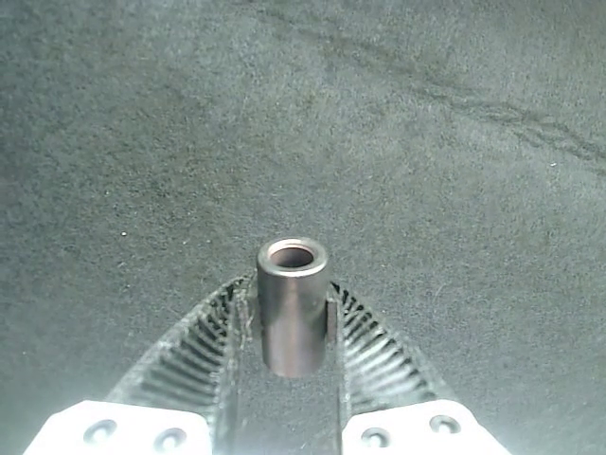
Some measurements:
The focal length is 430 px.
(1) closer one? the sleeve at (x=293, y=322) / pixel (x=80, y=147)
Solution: It's the sleeve at (x=293, y=322).
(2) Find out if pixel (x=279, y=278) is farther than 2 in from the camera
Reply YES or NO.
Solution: YES
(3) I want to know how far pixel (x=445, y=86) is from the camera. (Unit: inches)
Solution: I'd say 8.1 in.
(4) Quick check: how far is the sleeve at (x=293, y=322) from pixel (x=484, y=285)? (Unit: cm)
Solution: My estimate is 12.8 cm.
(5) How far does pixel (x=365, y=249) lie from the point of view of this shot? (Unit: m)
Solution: It's roughly 0.190 m from the lens.
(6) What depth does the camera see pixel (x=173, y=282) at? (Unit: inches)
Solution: Somewhere near 6.6 in.
